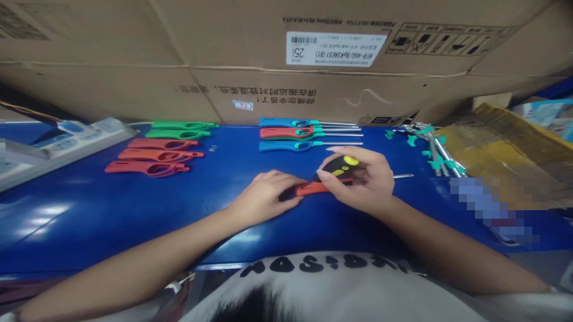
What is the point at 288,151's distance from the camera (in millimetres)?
352

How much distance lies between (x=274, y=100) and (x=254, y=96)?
4.4 cm

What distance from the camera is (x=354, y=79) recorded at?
272mm

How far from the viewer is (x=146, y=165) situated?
304mm

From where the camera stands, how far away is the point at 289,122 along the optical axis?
37.1 cm

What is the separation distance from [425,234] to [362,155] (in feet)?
0.66

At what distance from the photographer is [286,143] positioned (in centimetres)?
35.2

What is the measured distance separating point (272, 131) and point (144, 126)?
13.31 inches

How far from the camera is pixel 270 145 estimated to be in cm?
34.4

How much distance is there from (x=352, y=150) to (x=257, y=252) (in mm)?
253

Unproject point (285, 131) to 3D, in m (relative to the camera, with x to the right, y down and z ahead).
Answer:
(-0.015, -0.094, 0.350)

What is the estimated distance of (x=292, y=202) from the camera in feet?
0.84

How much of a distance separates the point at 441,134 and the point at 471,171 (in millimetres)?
136

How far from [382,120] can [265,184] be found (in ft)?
1.29

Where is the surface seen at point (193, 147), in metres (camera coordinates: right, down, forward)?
(-0.234, -0.042, 0.345)

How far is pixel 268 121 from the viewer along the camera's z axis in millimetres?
366

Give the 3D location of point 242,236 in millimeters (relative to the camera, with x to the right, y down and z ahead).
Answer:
(-83, 171, 245)

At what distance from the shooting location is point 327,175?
16.4 centimetres
